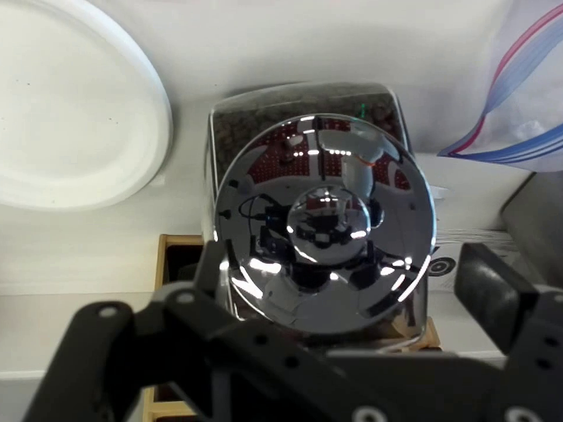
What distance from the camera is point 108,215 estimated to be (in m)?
0.451

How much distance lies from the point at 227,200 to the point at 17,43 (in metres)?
0.203

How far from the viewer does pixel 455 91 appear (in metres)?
0.374

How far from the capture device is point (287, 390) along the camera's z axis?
0.252 ft

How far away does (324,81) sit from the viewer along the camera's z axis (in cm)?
35.4

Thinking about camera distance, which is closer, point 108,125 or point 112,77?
point 112,77

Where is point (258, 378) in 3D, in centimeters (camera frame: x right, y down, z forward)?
(-0.5, 3.2, 8.2)

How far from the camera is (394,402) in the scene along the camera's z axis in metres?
0.083

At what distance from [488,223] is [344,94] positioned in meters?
0.318

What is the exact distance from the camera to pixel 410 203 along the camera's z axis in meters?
0.246

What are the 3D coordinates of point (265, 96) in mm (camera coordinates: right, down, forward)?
(-11, -79, 297)

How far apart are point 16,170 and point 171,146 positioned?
0.145 metres

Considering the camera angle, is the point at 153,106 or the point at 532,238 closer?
the point at 153,106

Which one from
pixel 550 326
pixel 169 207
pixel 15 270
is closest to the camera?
pixel 550 326

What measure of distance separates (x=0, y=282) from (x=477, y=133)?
0.556m

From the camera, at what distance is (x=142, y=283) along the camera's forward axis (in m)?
0.553

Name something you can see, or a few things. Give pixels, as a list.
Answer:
- lid (325, 224)

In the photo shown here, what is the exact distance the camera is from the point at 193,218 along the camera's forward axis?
1.531 feet
